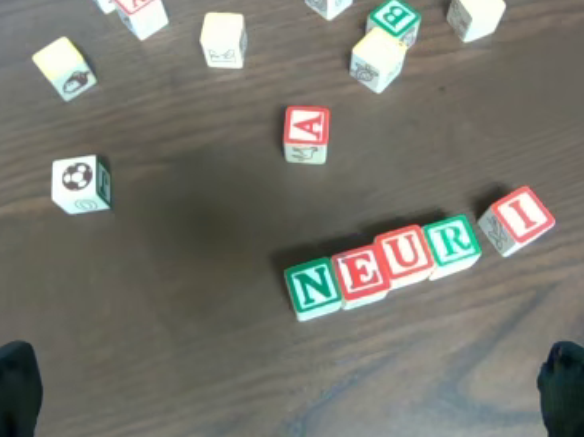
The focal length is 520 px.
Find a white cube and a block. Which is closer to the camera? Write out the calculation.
White cube: pixel (477, 7), depth ≈ 39.1 cm
Block: pixel (516, 220), depth ≈ 32.4 cm
Comparison: 32.4 < 39.1
Answer: block
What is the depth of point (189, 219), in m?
0.37
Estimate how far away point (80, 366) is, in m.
0.33
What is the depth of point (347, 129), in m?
0.39
